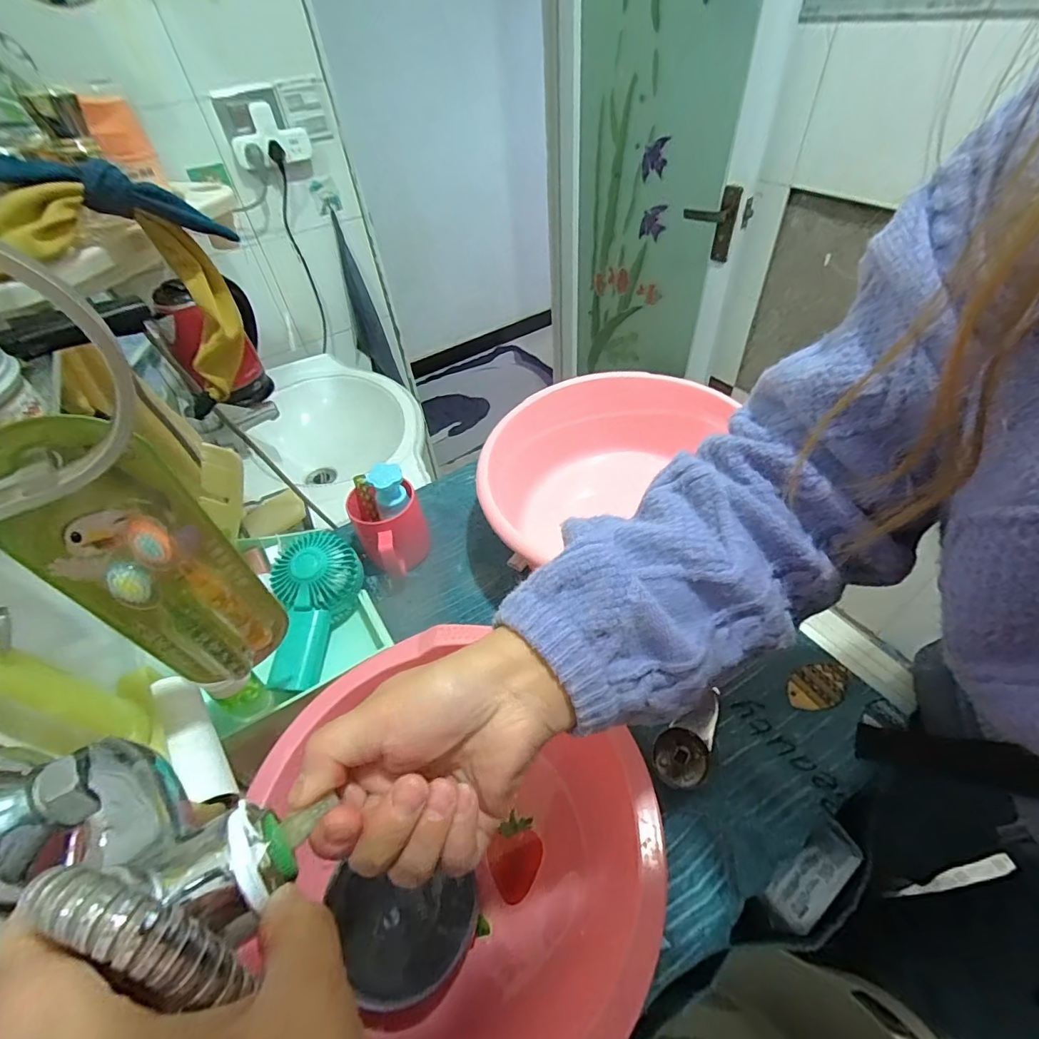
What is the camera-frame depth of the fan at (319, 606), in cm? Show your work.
Edges: (311, 531), (308, 689)
Real size across the line of sight ≈ 14.4 cm
Size in pixels = √((311 − 308)² + (689 − 531)²) = 158 px
Focal length ≈ 480 px
Distance from the camera = focal length × real size / size in pixels = 480 × 14.4 / 158 = 43.7 cm
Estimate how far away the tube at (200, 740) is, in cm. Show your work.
Edges: (166, 677), (214, 802)
Real size across the line of sight ≈ 8.9 cm
Size in pixels = √((214 − 166)² + (802 − 677)²) = 134 px
Distance from the camera = focal length × real size / size in pixels = 480 × 8.9 / 134 = 31.9 cm
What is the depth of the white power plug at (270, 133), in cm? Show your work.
Edges: (231, 143), (311, 143)
Real size across the line of sight ≈ 16.2 cm
Size in pixels = 311 − 231 = 80 px
Distance from the camera = focal length × real size / size in pixels = 480 × 16.2 / 80 = 97.2 cm
